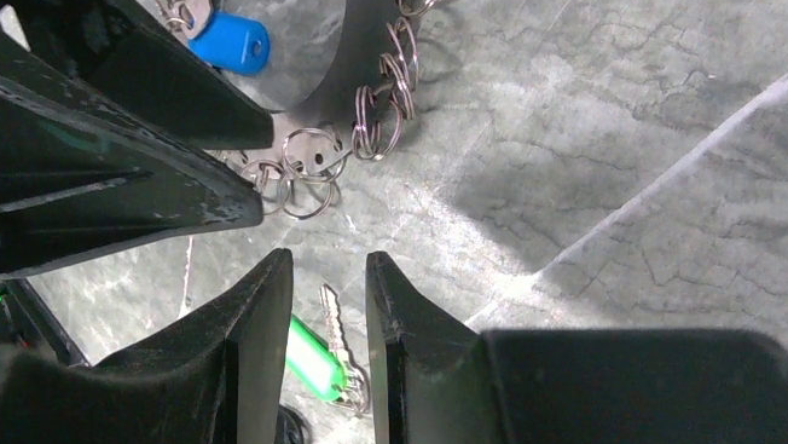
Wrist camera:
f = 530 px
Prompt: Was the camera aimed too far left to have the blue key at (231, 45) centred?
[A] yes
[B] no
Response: [B]

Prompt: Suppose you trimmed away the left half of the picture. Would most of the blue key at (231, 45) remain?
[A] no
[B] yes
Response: [A]

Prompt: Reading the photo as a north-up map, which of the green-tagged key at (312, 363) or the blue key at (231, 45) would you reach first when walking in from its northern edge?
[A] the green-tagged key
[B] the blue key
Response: [B]

